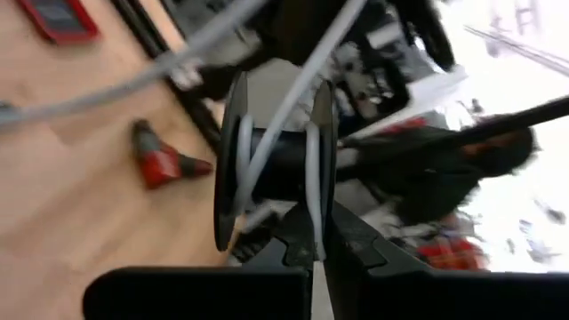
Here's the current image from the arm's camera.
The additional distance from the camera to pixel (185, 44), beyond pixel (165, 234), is 28.0 cm.
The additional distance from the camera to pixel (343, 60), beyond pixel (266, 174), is 6.8 cm.
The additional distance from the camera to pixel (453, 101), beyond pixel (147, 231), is 366.4 cm.
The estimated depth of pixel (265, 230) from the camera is 96.9 cm.
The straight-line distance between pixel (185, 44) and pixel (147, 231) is 59.3 cm.
